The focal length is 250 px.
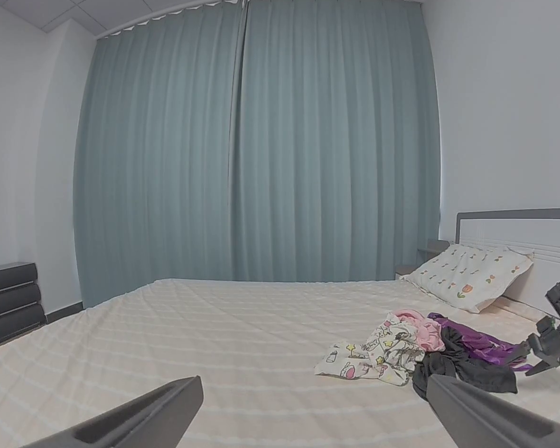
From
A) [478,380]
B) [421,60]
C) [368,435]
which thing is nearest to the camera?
[368,435]

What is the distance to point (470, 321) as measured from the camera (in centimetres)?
71.1

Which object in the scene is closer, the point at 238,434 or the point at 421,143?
the point at 238,434

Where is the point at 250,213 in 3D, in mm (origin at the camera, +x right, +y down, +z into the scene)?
(-227, -79, 1901)

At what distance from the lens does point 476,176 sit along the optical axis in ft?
4.02

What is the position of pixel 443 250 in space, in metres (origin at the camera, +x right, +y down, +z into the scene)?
(1.111, 0.159, 1.458)

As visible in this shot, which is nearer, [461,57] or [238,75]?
[461,57]

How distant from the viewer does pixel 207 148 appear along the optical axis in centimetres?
195.6

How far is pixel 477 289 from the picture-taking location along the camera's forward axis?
2.656 ft

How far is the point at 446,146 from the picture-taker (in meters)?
1.59

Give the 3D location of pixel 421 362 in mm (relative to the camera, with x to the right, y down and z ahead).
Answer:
(340, 332, 478)

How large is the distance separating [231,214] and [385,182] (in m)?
1.20

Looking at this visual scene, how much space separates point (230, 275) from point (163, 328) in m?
1.07

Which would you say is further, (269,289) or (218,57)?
(218,57)

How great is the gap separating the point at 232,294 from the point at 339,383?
0.88m

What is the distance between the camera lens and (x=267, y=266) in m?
1.88

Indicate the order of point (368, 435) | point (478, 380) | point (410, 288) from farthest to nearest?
point (410, 288) > point (478, 380) > point (368, 435)

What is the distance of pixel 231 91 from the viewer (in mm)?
1924

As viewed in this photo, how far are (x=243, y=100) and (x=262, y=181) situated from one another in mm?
689

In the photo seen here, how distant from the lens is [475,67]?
3.728 feet

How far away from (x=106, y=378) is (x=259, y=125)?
183.7cm

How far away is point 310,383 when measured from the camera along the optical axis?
0.48m

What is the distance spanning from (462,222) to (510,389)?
4.196 ft
